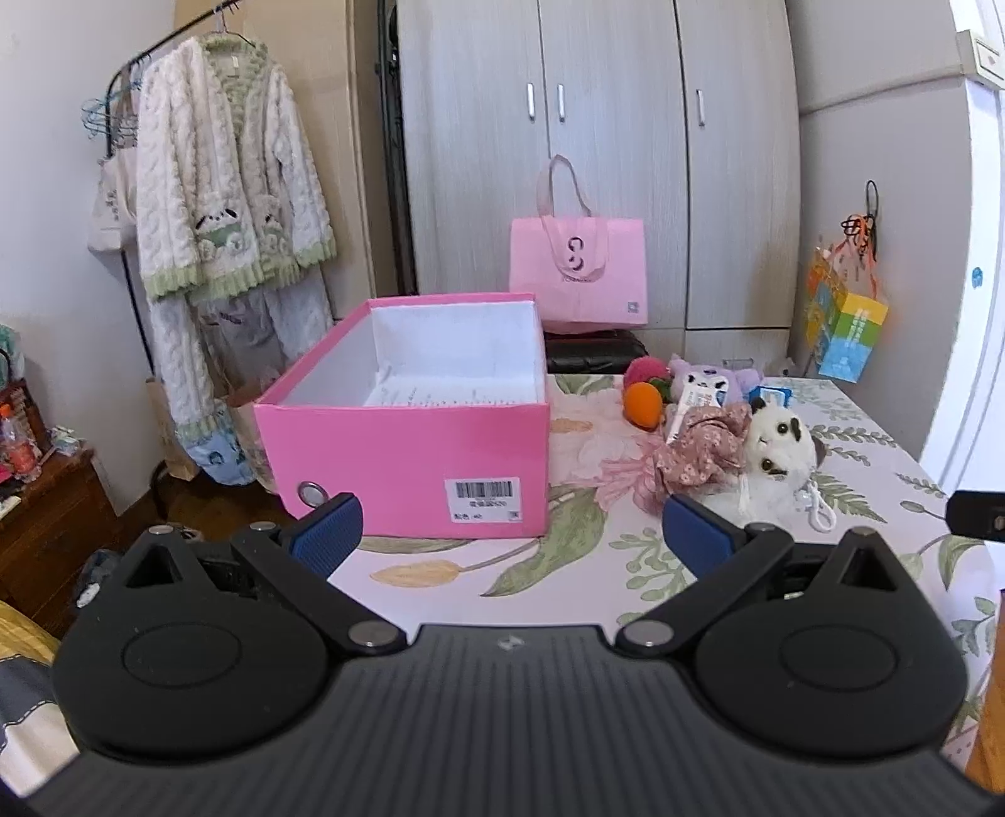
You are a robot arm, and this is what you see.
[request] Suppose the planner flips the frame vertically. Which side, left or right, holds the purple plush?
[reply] right
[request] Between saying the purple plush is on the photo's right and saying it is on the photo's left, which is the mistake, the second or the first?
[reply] the second
